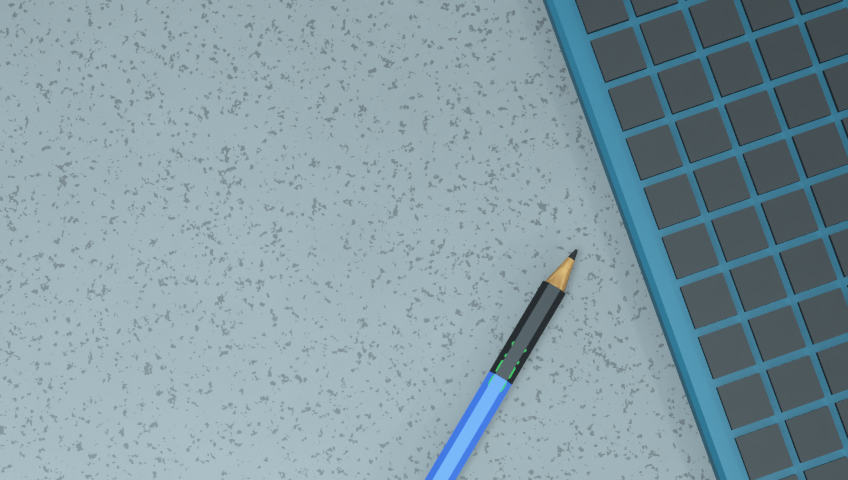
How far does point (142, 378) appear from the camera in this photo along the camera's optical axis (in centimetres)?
74.6

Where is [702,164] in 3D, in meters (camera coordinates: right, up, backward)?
(0.101, 0.027, -0.740)

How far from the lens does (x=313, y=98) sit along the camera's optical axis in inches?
29.83

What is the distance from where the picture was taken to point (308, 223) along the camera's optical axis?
752mm

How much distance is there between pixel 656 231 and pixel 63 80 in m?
0.23

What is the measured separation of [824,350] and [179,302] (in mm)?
234

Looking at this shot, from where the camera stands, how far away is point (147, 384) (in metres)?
0.75

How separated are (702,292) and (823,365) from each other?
0.05 m

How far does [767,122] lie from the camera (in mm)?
739

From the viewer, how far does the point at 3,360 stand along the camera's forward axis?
0.75 meters

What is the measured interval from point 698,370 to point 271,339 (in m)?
0.15

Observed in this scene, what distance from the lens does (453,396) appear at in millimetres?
745

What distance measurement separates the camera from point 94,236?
0.75 metres

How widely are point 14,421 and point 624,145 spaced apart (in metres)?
0.24

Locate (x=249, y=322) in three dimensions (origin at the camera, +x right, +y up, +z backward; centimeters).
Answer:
(-6.4, -3.0, -74.8)

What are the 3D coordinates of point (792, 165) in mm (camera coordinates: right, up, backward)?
(133, 27, -737)

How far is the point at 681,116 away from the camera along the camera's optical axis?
2.436 ft

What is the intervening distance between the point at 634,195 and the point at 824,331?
0.273 feet
